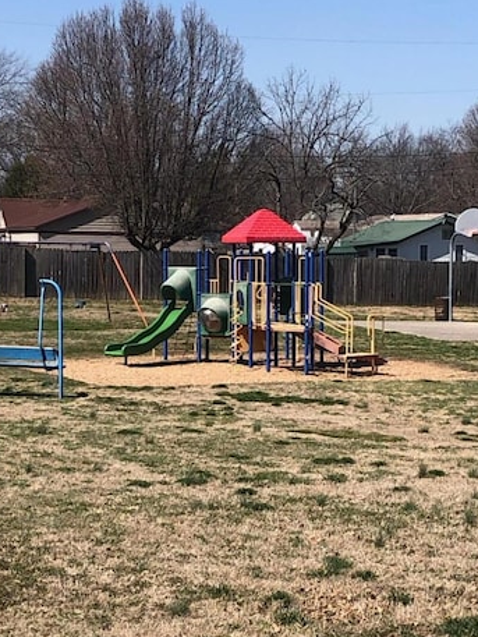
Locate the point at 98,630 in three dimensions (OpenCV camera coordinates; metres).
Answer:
(-0.64, 1.43, 5.33)

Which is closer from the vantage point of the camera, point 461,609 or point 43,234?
point 461,609

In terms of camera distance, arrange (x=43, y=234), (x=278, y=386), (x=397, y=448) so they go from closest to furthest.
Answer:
(x=397, y=448), (x=278, y=386), (x=43, y=234)

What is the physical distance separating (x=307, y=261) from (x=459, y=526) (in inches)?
461

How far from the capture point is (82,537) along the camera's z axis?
6968 millimetres

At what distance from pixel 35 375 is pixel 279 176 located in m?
51.5

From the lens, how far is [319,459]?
32.9ft

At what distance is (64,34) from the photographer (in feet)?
177

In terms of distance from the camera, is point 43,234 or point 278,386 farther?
point 43,234

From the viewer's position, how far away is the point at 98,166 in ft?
169

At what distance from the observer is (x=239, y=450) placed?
10.4 meters

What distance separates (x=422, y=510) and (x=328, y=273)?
1378 inches

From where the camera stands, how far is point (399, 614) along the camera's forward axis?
18.3ft

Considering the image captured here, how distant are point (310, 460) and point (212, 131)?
4312 centimetres

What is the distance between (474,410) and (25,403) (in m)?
5.26

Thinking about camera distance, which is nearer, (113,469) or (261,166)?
(113,469)

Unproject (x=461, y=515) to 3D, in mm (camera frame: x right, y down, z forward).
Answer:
(1492, 1315, 7714)

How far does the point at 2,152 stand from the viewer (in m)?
77.1

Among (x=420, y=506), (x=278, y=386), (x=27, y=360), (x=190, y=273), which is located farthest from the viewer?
(x=190, y=273)

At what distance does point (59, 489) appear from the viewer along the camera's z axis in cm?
834

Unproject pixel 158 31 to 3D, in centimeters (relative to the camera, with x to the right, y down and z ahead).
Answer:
(-348, -1241, 5126)

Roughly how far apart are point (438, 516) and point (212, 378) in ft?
32.7

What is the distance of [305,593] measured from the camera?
5898 mm
